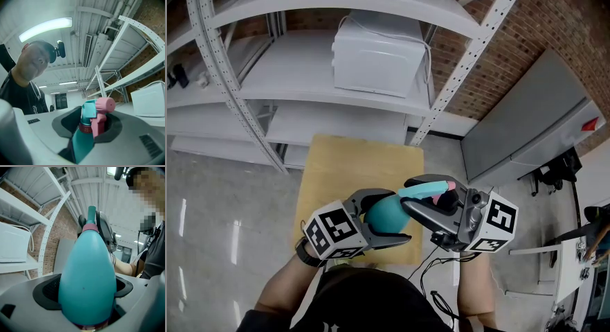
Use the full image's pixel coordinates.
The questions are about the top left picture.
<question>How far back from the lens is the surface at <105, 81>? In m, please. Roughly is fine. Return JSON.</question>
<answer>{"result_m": 1.82}</answer>
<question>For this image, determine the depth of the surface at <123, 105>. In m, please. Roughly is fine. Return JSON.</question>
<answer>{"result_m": 0.75}</answer>
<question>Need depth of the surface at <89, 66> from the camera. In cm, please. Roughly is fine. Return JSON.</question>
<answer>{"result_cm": 208}</answer>
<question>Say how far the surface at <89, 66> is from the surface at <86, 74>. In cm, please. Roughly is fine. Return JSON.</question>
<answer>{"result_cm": 132}</answer>
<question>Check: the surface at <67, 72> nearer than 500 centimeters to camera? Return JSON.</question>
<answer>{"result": true}</answer>
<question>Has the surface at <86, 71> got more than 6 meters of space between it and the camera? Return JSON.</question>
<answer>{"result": false}</answer>
